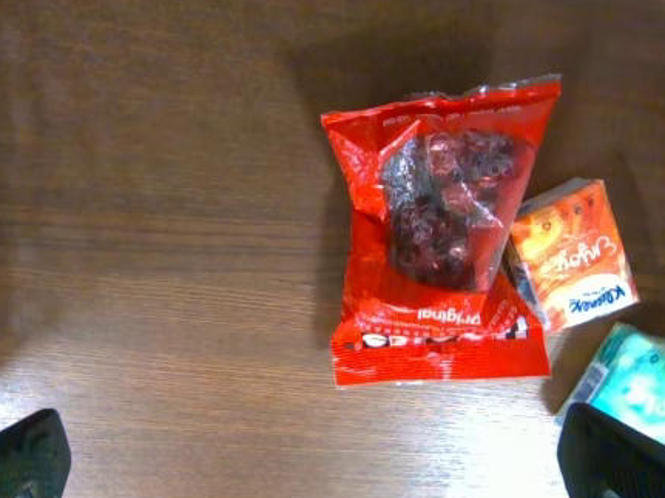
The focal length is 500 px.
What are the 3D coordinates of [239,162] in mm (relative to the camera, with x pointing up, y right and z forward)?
(47, -50, 270)

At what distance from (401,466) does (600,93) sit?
0.828ft

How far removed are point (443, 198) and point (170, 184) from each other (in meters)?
0.144

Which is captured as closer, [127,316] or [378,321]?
[378,321]

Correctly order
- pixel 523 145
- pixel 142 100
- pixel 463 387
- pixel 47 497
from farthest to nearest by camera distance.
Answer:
pixel 463 387, pixel 142 100, pixel 523 145, pixel 47 497

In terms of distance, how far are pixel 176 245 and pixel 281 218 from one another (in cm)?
6.1

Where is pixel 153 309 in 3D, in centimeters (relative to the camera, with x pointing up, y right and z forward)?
(-3.5, -10.3, 28.5)

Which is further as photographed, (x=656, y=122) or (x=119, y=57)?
(x=656, y=122)

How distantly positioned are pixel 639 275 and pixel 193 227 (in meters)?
0.266

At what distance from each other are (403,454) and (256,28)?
0.876 ft

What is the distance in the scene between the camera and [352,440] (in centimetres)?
31.6

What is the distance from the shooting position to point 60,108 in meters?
0.255

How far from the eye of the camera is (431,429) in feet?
1.045

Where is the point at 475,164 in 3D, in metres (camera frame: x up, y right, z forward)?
(0.040, 0.067, 0.236)

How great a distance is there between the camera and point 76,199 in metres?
0.266

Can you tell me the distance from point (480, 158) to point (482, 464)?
208 millimetres

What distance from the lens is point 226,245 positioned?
0.280 m

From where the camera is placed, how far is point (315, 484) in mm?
321

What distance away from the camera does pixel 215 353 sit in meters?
0.294

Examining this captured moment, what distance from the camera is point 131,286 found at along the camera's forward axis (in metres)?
0.280

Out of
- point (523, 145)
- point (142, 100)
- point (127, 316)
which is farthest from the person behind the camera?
point (127, 316)

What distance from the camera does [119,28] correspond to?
24.9 centimetres
